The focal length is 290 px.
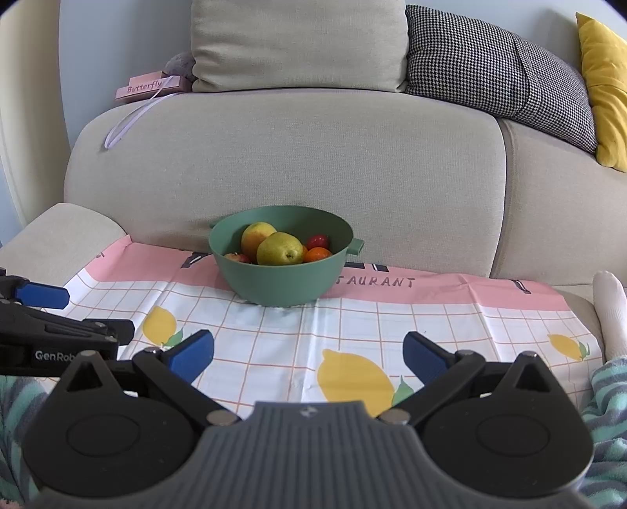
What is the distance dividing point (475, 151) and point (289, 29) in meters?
0.390

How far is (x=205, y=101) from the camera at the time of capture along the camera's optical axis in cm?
46.2

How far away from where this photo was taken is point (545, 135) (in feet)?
1.363

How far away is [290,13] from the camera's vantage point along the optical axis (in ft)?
1.249

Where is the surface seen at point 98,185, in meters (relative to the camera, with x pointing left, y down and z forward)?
(0.460, -0.167, 0.504)

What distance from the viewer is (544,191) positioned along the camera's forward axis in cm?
41.5

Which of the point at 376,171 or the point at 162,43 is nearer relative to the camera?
the point at 376,171

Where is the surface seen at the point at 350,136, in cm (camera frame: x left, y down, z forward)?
(-6.7, -20.2, 43.6)

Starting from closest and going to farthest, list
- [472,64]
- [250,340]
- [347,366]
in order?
[347,366]
[250,340]
[472,64]

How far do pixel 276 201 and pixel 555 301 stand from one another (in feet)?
1.707

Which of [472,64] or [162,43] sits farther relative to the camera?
[162,43]

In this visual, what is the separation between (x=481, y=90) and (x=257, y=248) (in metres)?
0.491

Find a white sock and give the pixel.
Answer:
[611, 313]

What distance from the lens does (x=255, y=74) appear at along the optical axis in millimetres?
442

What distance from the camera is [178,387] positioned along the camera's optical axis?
67 millimetres

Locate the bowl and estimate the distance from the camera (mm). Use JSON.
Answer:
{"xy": [280, 282], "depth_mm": 325}

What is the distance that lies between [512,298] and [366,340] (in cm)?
26.6

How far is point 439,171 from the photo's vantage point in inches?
17.04

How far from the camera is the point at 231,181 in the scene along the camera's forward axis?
468 mm
